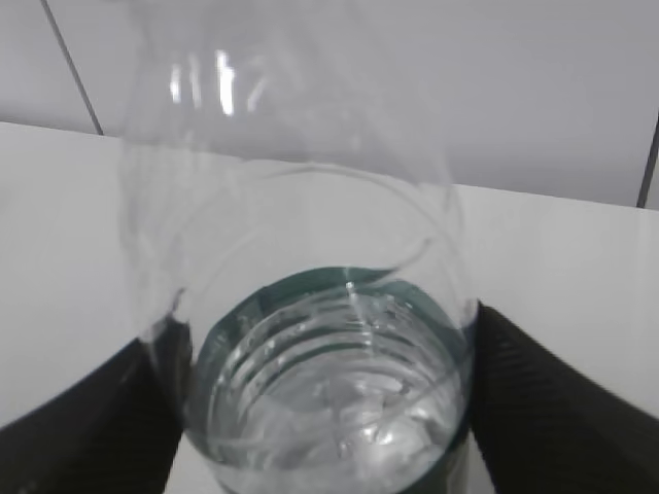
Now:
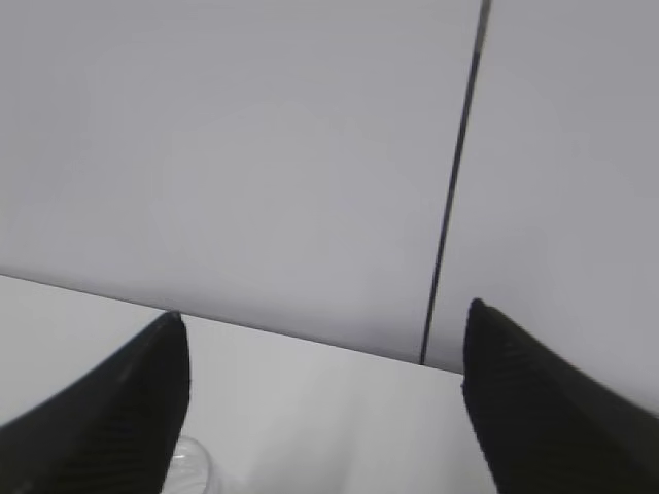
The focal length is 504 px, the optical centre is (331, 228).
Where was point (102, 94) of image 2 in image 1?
out of view
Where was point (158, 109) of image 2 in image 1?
out of view
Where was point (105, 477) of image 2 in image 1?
on the gripper
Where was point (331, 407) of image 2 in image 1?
[492, 250]
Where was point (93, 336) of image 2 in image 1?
[188, 182]
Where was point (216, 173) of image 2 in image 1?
out of view
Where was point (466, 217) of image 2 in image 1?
out of view
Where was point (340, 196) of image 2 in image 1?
out of view
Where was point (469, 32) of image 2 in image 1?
out of view
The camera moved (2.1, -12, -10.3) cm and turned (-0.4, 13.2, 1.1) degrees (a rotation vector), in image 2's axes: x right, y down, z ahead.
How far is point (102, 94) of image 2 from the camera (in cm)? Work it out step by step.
Same point in image 1: out of view, so can't triangulate
Estimated depth ≈ 32.9 cm
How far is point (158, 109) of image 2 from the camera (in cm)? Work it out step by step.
Same point in image 1: out of view, so can't triangulate
Estimated depth ≈ 32.6 cm
